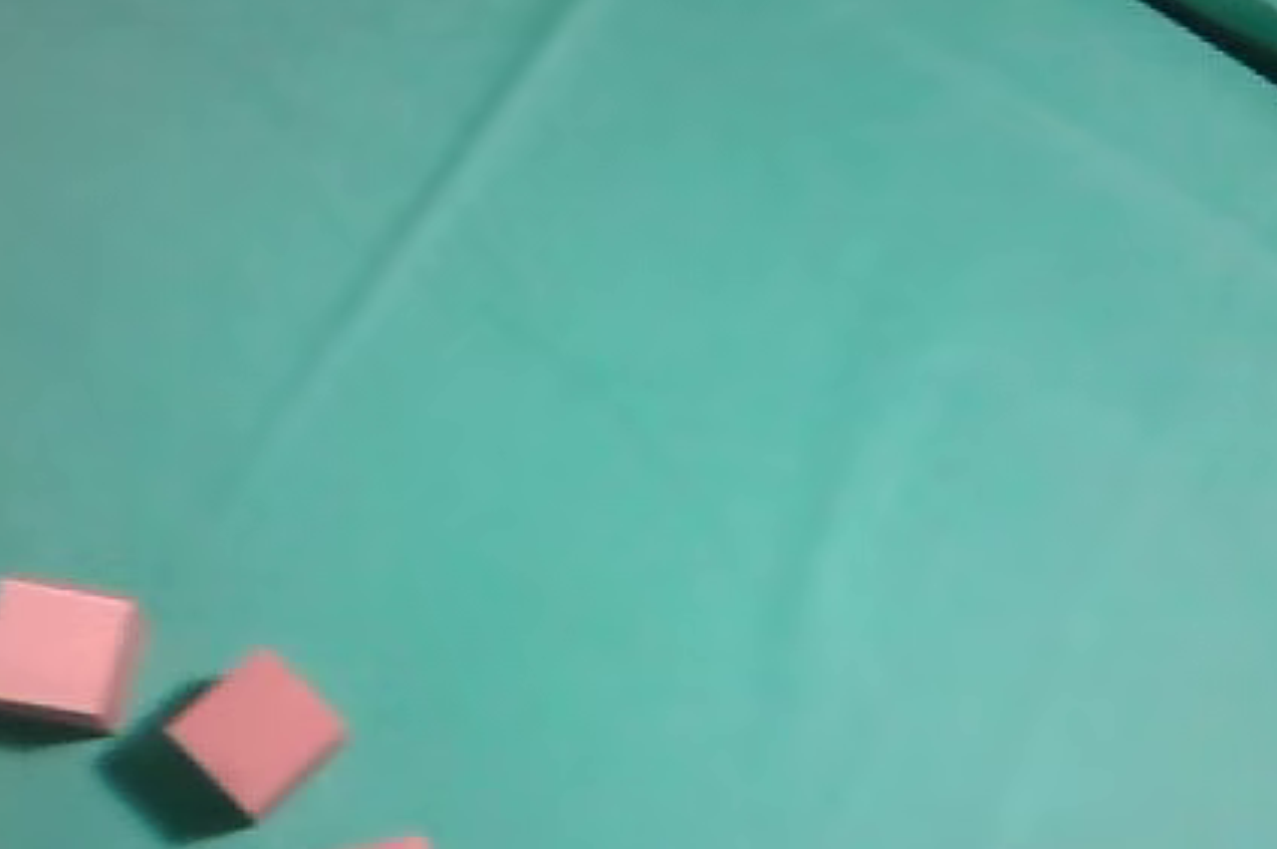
Width of the pinkish-red cube at (257, 730) please. Don't use digits. three centimetres
From the camera, how far is the pinkish-red cube at (257, 730)? Don't use digits. thirty-seven centimetres
